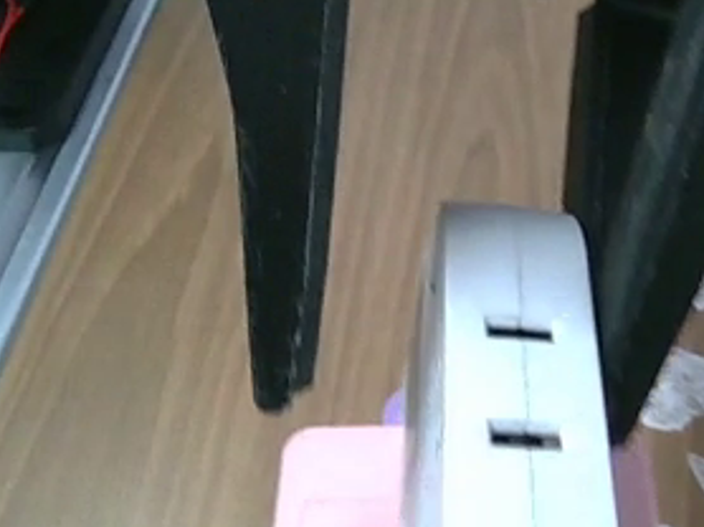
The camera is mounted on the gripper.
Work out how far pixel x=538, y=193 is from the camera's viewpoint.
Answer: 31.1 cm.
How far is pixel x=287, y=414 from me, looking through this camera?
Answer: 27.1 cm.
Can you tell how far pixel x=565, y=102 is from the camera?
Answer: 33.7 cm.
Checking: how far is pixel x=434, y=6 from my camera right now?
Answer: 37.9 cm.
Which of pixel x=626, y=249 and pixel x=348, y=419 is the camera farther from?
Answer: Pixel x=348, y=419.
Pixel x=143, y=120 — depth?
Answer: 35.5 cm.
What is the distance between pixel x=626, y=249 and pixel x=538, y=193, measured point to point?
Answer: 21.3 cm.
